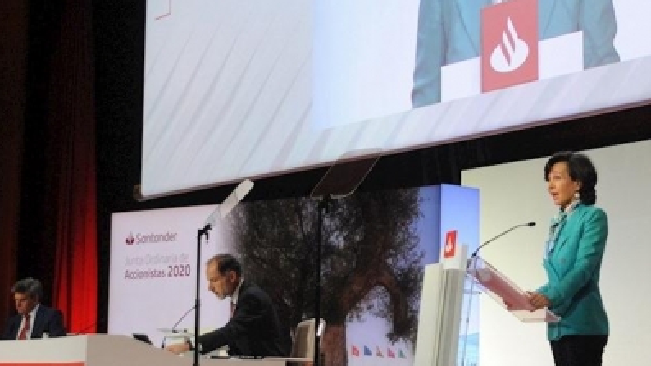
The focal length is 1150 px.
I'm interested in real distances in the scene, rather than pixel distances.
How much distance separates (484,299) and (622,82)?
3.18m

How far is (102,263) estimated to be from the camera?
1064 cm

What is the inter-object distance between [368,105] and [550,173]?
8.76ft

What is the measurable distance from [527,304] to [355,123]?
10.1 ft

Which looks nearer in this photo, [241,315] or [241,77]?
[241,315]

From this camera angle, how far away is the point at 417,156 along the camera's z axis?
321 inches

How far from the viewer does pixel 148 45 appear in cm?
882

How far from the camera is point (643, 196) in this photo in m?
6.81

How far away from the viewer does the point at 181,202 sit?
10.1 meters

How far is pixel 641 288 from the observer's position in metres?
6.75

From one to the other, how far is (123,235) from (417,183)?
2.75 metres

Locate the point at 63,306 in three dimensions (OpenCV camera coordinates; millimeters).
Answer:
(-2309, 1091, 10411)

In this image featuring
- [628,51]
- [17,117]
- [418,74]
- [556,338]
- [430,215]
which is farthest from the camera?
[17,117]

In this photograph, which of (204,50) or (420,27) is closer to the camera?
(420,27)

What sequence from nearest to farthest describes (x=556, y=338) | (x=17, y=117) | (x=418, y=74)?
(x=556, y=338) < (x=418, y=74) < (x=17, y=117)

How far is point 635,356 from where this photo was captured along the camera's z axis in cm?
672

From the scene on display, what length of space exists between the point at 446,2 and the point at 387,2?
524 millimetres

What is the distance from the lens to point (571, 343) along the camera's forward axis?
3.83m

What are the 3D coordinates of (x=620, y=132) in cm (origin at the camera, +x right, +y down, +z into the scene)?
(175, -30, 672)

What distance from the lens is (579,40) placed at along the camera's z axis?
5257 mm

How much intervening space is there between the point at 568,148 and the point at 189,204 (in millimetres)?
3964

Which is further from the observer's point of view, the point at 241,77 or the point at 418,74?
the point at 241,77

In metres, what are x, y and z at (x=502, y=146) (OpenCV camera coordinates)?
(1.13, -0.23, 7.29)
